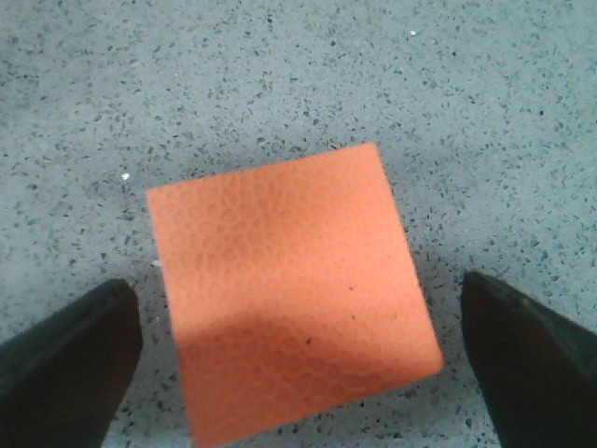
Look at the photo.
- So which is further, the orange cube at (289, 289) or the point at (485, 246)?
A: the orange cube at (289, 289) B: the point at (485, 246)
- B
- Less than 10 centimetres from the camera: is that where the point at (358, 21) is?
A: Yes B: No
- B
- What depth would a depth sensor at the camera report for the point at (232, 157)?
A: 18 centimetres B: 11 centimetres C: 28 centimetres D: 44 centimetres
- A
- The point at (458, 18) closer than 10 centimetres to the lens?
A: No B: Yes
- A
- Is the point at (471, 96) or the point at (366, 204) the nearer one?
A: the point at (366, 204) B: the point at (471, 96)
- A
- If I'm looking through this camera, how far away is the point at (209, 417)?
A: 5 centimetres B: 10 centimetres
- B
